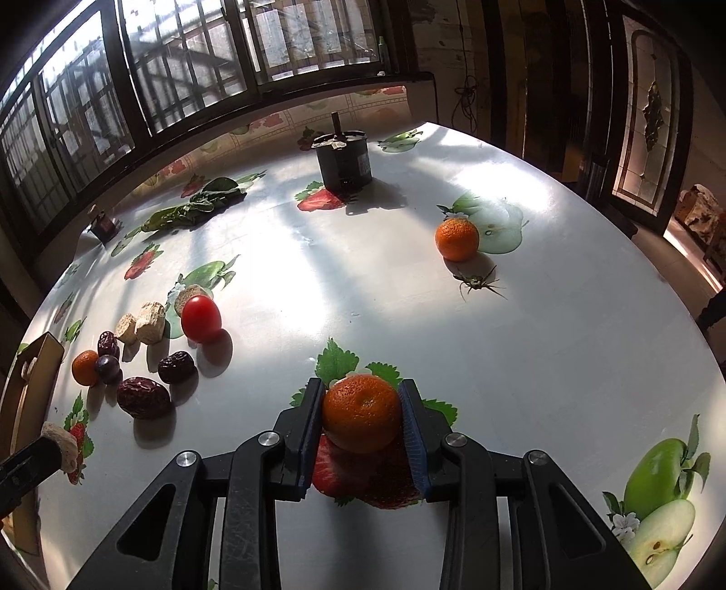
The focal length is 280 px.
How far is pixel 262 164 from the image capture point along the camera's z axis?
1.444 ft

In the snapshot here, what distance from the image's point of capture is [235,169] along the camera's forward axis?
18.07 inches

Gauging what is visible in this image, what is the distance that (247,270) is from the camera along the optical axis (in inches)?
8.68

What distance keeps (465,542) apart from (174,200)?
631 mm

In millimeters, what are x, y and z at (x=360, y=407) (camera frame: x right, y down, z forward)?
(1, 35, 101)

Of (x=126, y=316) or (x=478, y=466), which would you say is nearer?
(x=478, y=466)

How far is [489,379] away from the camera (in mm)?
126

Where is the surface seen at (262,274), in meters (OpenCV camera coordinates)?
(-0.077, -0.031, 0.213)

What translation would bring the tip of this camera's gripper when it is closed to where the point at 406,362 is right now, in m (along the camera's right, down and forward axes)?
(0.024, -0.011, 0.012)

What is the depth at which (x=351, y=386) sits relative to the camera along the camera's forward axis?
10.7 cm

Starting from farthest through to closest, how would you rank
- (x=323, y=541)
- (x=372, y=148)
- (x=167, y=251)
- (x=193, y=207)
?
1. (x=372, y=148)
2. (x=193, y=207)
3. (x=167, y=251)
4. (x=323, y=541)

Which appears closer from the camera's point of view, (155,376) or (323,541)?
(323,541)

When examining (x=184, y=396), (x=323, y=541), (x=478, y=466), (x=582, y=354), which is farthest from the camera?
(x=184, y=396)

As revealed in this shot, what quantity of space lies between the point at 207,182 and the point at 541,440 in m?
0.617

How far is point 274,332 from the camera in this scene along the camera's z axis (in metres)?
0.170

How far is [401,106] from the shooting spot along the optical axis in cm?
43.6

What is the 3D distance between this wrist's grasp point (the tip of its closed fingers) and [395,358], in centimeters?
2.7

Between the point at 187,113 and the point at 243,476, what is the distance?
59.02 inches

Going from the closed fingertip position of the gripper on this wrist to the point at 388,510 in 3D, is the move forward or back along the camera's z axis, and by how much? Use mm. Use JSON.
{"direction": "back", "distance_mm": 34}

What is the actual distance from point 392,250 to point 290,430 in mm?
156

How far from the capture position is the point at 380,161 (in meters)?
0.338

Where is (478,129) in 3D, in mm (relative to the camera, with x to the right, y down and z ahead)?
(569, -876, 1022)

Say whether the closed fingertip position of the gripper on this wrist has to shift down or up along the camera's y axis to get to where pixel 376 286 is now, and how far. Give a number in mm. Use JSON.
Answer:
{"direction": "up", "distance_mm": 54}

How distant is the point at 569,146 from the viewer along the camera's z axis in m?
0.807

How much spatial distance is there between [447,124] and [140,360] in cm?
140.4

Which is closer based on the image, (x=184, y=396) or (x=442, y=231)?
(x=184, y=396)
